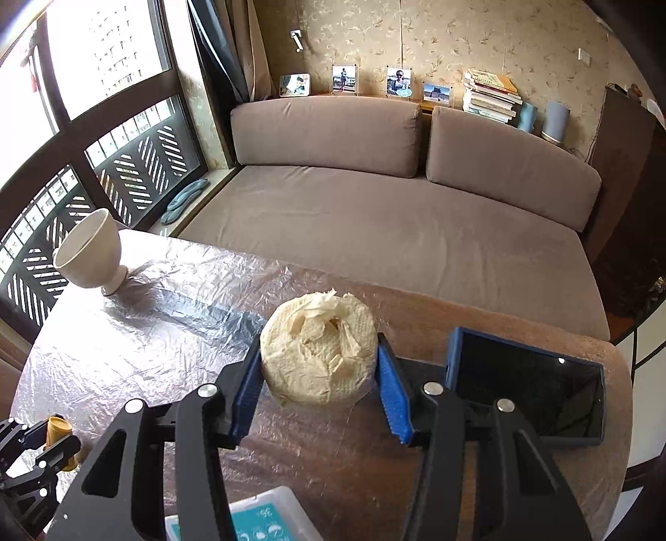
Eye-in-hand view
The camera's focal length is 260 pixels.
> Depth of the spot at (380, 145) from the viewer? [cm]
about 96.4 cm
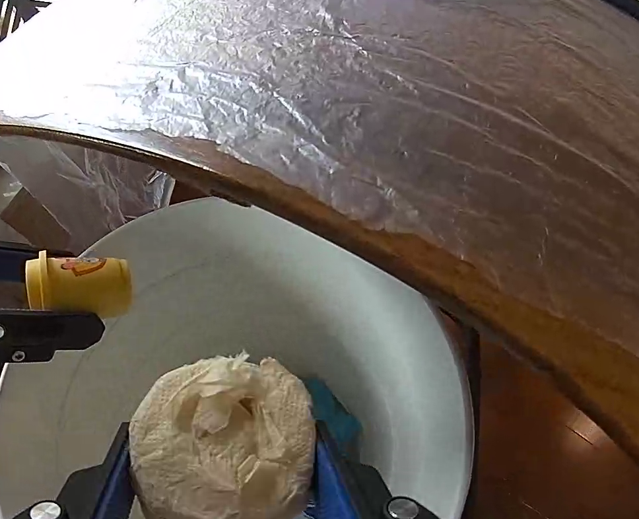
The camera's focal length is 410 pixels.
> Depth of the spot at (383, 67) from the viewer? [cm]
about 15.4 cm
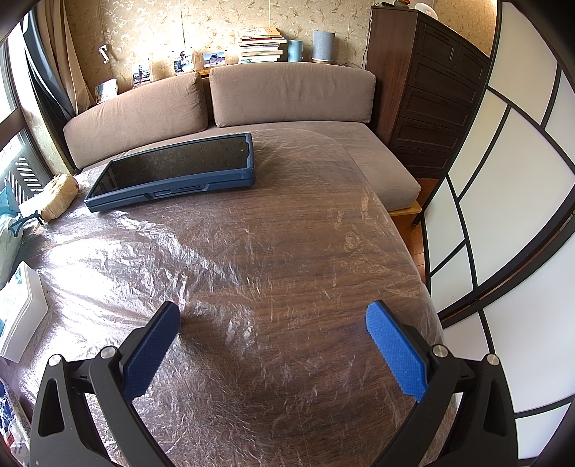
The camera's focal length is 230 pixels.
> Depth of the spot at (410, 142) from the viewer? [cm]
about 122.2 cm
